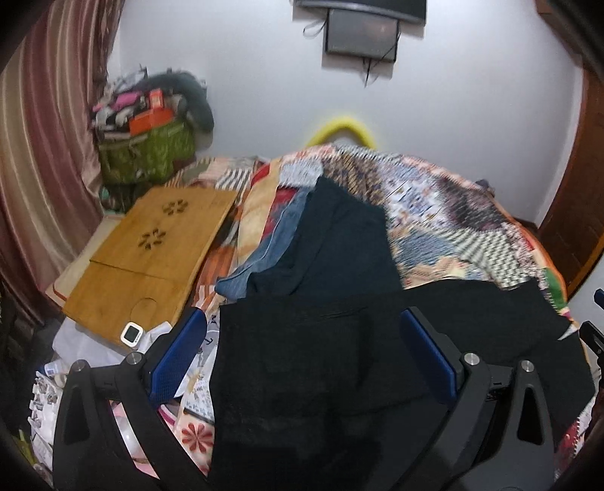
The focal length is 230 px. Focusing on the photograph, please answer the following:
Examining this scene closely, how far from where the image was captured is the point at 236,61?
104.4 centimetres

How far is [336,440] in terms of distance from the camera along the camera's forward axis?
0.539ft

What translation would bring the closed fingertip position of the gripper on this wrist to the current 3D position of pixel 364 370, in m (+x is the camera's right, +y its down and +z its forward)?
(0.067, 0.104, 0.090)

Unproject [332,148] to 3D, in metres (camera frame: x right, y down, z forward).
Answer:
(0.089, -0.298, 0.684)

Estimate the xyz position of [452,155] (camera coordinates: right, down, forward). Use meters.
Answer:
(1.043, -0.618, 1.296)

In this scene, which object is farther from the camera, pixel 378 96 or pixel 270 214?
pixel 378 96

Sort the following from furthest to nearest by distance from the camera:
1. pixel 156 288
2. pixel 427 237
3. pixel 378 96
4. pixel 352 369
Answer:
pixel 378 96 > pixel 427 237 > pixel 156 288 > pixel 352 369

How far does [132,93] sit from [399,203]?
153.5 cm

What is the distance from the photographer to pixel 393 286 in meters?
0.36

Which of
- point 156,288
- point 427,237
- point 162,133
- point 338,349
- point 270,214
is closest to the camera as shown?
point 338,349

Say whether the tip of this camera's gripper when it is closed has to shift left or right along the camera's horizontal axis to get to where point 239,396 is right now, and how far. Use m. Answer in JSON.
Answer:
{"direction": "left", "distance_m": 0.073}

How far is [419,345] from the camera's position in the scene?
0.09 metres

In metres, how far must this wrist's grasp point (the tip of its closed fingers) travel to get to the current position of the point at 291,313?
0.20

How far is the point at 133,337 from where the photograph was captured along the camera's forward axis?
287 millimetres

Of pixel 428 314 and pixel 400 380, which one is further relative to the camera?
pixel 428 314

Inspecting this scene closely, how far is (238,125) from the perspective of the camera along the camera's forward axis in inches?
52.46

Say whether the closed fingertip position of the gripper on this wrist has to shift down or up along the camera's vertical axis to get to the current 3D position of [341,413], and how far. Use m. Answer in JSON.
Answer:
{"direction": "down", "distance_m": 0.141}

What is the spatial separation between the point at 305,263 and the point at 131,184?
4.656ft

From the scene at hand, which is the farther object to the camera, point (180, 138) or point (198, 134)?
point (198, 134)

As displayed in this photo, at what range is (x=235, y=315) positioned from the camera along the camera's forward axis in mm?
298

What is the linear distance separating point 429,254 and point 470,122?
1420mm

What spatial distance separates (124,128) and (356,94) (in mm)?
1356

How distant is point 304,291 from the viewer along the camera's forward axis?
35.8 centimetres

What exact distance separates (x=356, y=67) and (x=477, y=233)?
113.0 cm

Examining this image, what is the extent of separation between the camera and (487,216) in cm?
52.9

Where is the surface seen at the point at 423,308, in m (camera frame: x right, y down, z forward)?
(0.166, 0.090, 0.281)

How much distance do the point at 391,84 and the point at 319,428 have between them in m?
1.53
